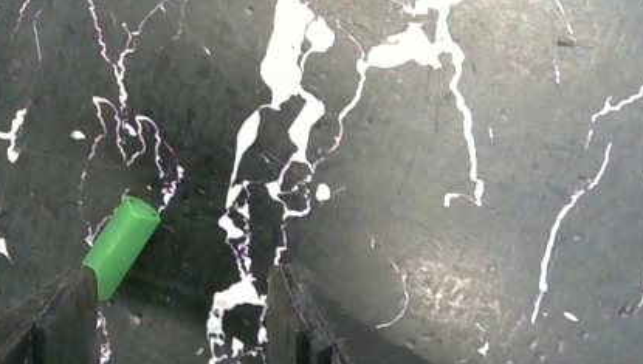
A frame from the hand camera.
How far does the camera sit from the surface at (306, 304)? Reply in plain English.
The depth is 115 mm.
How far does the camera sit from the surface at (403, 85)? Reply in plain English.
The depth is 188 mm.
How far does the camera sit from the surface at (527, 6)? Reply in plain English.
The depth is 187 mm.
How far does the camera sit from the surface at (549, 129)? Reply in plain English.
The depth is 193 mm.
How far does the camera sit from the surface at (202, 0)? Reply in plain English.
The depth is 181 mm.
